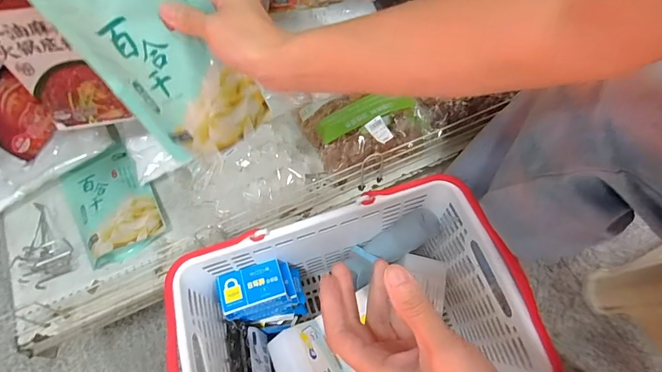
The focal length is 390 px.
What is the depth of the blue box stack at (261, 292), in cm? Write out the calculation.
Edge pixels: (219, 305), (302, 284)
True size ≈ 13.7 cm
Size in pixels = √((302 − 219)² + (305 − 284)²) = 86 px
Depth = focal length × true size / size in pixels = 390 × 13.7 / 86 = 62.1 cm
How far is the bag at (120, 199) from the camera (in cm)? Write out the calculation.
Edge pixels: (84, 164), (135, 250)
True size ≈ 16.1 cm
Size in pixels = √((135 − 84)² + (250 − 164)²) = 100 px
Depth = focal length × true size / size in pixels = 390 × 16.1 / 100 = 62.8 cm
